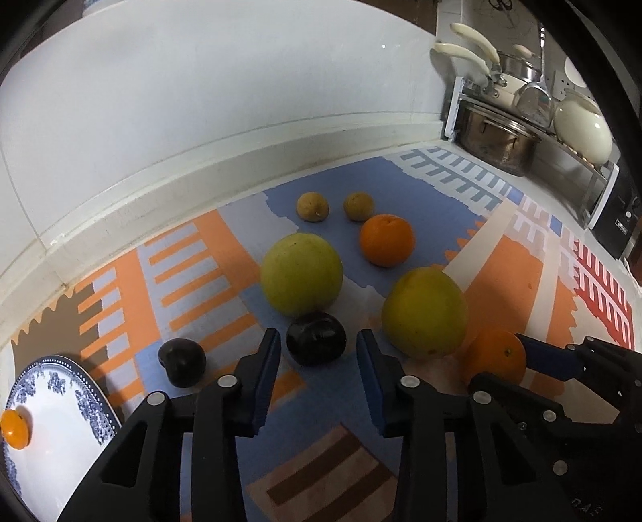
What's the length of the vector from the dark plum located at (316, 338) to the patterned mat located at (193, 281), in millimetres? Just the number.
106

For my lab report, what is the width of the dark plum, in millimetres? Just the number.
29

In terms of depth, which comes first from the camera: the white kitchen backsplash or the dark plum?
dark plum

